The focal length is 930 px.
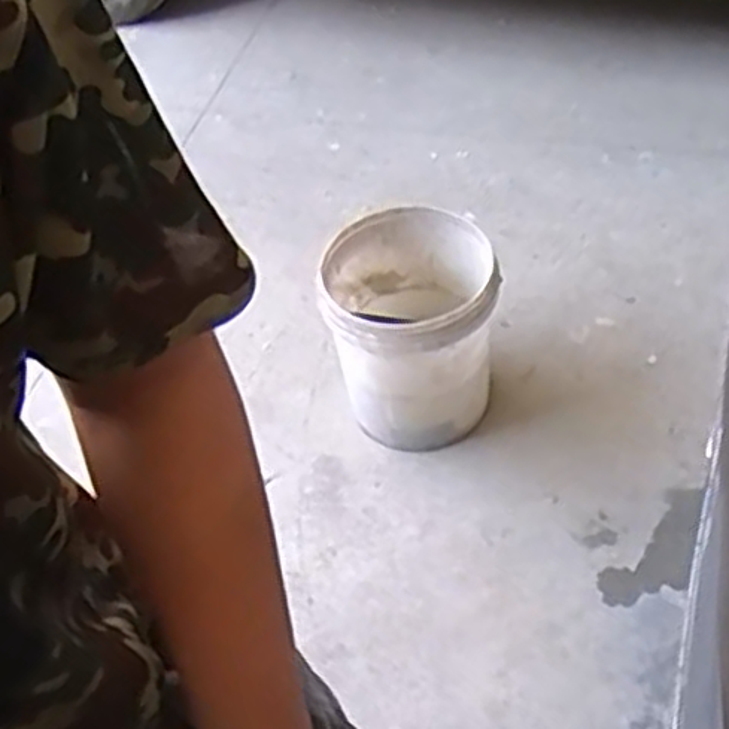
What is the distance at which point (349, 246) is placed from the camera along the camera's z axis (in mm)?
1575

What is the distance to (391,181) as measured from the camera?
209.8 centimetres

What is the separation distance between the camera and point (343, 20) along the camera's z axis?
96.89 inches

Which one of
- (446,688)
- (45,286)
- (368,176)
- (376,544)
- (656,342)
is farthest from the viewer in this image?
(368,176)

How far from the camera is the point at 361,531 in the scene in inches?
60.57

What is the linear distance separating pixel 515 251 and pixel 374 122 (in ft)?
1.783

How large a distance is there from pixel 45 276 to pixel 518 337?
4.904 feet

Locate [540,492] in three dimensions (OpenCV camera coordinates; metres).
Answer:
(0.295, 0.214, 1.548)

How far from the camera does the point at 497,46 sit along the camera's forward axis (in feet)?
7.618

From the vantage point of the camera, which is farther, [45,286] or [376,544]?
[376,544]

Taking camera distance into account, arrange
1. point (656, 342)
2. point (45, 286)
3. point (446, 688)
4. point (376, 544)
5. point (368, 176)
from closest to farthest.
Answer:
point (45, 286) < point (446, 688) < point (376, 544) < point (656, 342) < point (368, 176)

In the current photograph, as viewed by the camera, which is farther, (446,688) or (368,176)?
(368,176)

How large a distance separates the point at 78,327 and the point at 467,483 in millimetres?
1264

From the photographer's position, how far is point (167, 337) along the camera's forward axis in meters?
0.405

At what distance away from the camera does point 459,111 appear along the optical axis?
7.274 feet

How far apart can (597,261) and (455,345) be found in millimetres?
543

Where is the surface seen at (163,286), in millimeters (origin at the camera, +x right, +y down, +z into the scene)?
(-83, -32, 387)

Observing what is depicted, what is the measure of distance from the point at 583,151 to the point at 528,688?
4.140ft

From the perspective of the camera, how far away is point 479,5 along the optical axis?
7.763 feet

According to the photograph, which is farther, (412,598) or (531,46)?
(531,46)

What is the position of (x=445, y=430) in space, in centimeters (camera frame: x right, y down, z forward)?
(13.7, 11.1, 157.4)

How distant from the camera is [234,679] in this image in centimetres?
45.2

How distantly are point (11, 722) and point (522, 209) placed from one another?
175.8cm
